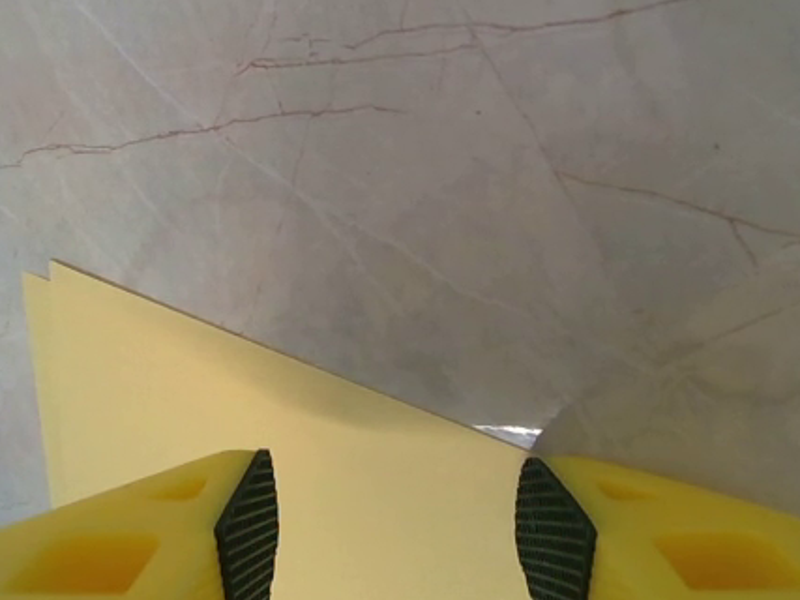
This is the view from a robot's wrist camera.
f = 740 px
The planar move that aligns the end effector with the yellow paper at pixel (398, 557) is 0.001m to the left and 0.019m down.
